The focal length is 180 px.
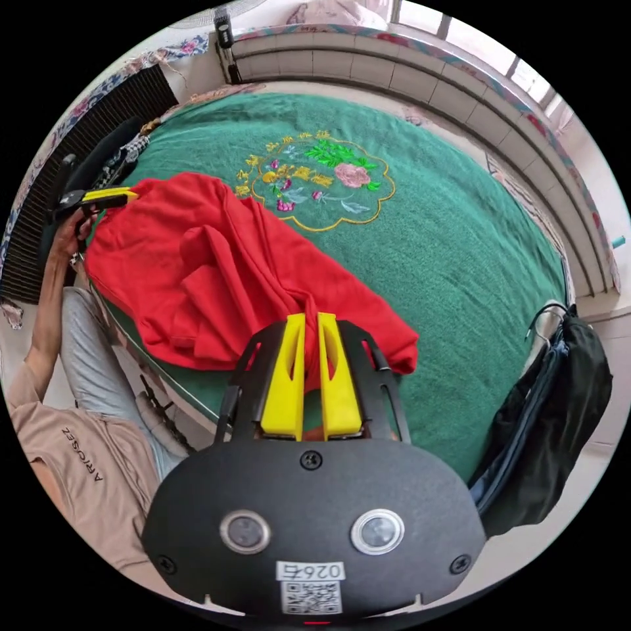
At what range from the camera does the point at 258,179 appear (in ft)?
0.964

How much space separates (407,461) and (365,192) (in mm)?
373

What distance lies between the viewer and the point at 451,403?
0.244m

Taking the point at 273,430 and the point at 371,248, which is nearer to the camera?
the point at 273,430

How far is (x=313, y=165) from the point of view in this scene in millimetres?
295

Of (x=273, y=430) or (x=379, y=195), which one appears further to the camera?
(x=379, y=195)

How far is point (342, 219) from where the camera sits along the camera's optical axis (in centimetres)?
27.8

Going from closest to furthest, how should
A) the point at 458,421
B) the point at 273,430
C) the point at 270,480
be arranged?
the point at 270,480
the point at 273,430
the point at 458,421

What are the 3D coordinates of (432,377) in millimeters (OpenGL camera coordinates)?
(179, -87, -247)

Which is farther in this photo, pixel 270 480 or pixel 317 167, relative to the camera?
pixel 317 167

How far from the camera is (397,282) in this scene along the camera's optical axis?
263 mm

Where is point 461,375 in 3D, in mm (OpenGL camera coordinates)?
(243, -91, -249)

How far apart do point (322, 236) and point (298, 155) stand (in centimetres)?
22.6

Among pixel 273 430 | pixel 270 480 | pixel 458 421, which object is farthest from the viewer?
pixel 458 421

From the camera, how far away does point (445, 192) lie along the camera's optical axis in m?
0.284

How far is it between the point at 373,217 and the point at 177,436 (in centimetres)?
72.2

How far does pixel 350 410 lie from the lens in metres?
0.066

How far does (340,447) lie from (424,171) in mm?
499

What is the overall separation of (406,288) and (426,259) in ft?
0.227

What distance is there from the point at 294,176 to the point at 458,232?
334 mm

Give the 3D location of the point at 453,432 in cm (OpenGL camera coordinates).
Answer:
(24.0, -19.6, -23.8)

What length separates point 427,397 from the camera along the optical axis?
0.245 meters

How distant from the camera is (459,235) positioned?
0.272 m
